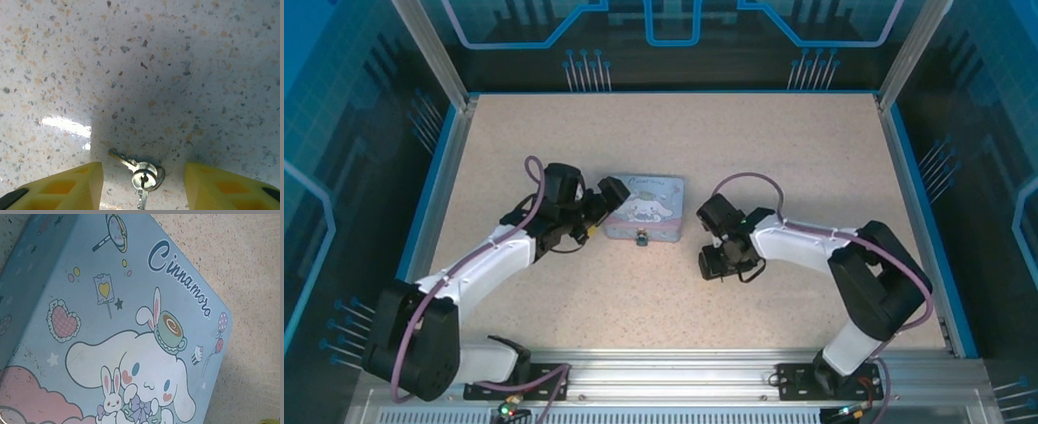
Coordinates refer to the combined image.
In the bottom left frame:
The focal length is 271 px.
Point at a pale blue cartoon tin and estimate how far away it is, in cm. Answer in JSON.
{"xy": [102, 312], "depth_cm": 13.6}
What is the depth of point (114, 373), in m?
0.146
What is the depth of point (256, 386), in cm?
51.1
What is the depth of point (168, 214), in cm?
28.0
